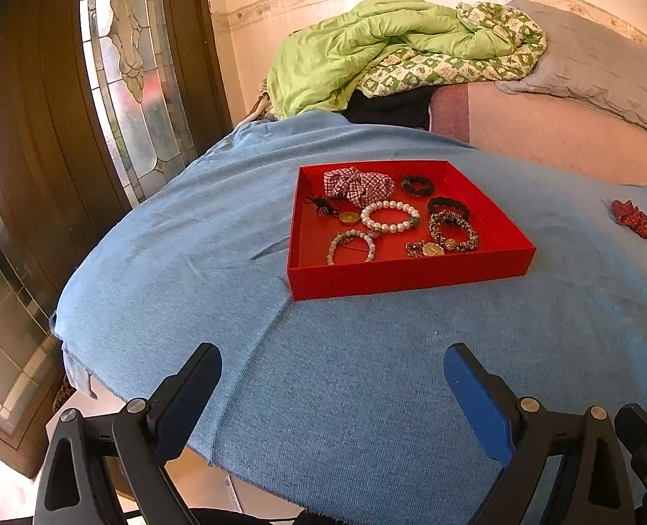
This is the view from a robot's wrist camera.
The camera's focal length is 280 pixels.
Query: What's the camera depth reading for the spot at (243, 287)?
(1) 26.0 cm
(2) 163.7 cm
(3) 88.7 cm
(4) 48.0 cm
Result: 1
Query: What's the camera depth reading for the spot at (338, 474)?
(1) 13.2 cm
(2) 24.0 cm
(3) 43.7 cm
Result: 1
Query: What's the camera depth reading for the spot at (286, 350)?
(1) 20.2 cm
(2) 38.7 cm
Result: 1
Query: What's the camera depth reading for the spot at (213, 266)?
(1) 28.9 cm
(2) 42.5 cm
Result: 1
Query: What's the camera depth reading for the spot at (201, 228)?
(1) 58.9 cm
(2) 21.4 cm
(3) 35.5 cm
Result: 3
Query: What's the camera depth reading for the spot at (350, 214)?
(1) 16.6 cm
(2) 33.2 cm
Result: 2
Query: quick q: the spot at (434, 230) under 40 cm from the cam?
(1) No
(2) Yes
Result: 2
